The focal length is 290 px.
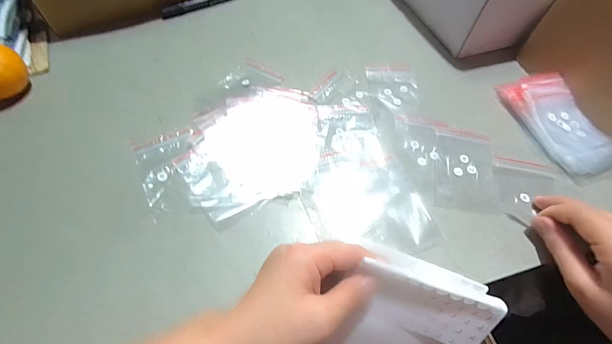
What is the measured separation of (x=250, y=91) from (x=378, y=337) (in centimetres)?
31.4

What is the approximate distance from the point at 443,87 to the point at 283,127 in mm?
240

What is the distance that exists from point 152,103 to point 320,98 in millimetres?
216

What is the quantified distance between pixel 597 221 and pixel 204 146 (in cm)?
38.1

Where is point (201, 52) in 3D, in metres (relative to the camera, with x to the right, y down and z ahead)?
(-0.151, -0.173, 0.424)

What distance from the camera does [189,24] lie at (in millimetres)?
465

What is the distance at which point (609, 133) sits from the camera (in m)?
0.36

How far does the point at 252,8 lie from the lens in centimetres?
48.9

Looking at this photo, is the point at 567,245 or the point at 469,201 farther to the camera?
the point at 469,201

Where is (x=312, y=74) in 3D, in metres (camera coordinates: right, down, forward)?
(0.008, -0.139, 0.418)

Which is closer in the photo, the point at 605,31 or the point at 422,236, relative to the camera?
the point at 422,236

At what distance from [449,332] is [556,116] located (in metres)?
0.30

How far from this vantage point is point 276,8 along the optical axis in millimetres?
486

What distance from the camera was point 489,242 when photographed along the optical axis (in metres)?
0.30

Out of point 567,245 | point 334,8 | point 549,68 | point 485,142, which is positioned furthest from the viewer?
point 334,8

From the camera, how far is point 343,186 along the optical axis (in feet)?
1.07

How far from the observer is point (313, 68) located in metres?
0.42

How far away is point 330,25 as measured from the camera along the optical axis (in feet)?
1.52

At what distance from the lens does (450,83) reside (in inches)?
16.77

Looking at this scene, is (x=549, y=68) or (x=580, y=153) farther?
(x=549, y=68)

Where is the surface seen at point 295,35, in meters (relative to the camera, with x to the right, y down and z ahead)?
(-0.017, -0.209, 0.452)

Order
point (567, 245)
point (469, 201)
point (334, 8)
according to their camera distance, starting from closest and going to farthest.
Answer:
point (567, 245) < point (469, 201) < point (334, 8)

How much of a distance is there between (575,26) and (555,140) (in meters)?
0.14
